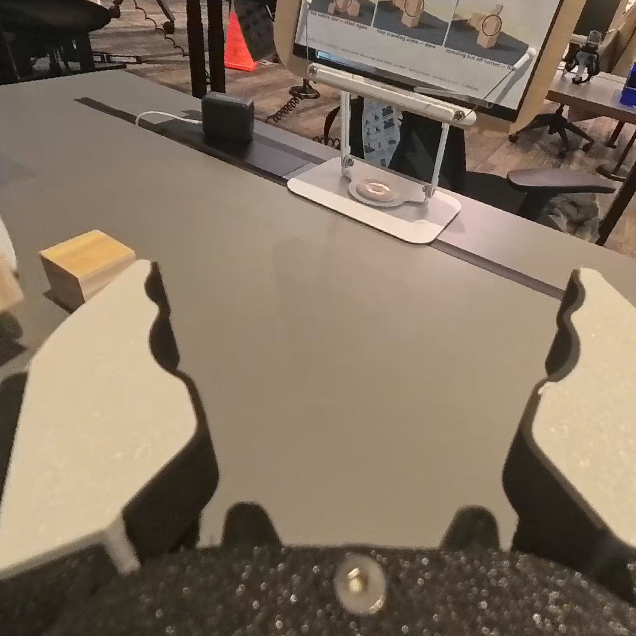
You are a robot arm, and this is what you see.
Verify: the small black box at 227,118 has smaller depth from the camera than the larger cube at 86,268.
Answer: No.
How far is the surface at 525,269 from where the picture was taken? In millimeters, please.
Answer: I'd estimate 518 mm.
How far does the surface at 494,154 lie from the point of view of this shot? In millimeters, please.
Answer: Its depth is about 2873 mm.
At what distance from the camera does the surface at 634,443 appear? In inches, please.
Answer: Somewhere near 2.6 in.
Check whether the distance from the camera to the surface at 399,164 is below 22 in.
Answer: No.
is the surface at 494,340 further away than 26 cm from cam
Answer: Yes.
